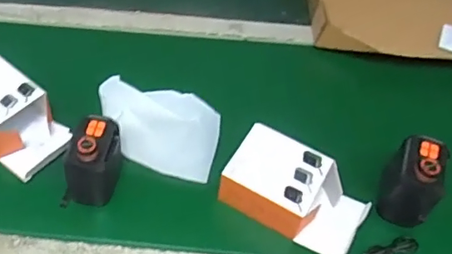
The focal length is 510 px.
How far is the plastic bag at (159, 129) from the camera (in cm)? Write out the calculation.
Edge pixels: (100, 106), (219, 135)
Actual size ≈ 17.5 cm
Apparent size = √((219 − 100)² + (135 − 106)²) = 122 px
Depth = focal length × actual size ÷ apparent size = 510 × 17.5 ÷ 122 = 73.2 cm
